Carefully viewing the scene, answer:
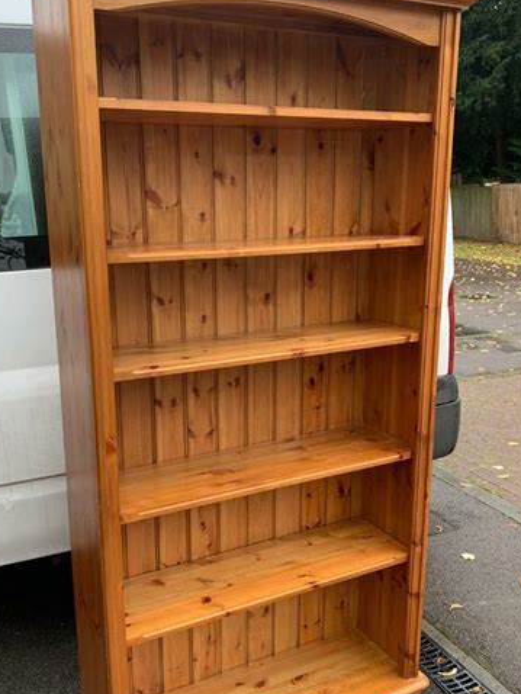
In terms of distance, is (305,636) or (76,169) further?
(305,636)

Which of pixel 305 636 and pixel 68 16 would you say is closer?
pixel 68 16

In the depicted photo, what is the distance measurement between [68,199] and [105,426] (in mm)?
561

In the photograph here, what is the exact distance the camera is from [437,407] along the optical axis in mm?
3102

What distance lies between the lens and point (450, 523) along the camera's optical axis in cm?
388

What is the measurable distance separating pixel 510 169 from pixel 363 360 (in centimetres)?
1966

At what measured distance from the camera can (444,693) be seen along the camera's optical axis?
260 cm

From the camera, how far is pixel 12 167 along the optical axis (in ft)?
8.19

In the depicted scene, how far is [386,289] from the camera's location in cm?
256

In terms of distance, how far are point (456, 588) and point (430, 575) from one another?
14cm

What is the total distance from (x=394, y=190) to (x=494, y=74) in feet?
56.5

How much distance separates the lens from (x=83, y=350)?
6.19 ft

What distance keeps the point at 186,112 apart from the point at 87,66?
26 centimetres

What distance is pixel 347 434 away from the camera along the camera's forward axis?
8.71ft

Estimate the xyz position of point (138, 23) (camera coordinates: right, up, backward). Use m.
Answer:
(-0.33, 0.87, -2.08)

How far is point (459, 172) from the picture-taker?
69.5 feet

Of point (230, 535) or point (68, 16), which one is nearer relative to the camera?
point (68, 16)

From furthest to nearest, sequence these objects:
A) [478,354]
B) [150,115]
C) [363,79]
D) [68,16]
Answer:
[478,354]
[363,79]
[150,115]
[68,16]

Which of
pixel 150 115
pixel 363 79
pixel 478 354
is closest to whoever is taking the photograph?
pixel 150 115

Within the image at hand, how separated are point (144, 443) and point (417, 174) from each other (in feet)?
3.87

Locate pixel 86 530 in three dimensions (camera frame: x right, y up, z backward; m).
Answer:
(-0.49, -0.51, -2.08)

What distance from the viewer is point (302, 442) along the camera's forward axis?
8.49ft

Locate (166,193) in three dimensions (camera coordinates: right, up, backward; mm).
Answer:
(-277, 448, -2232)
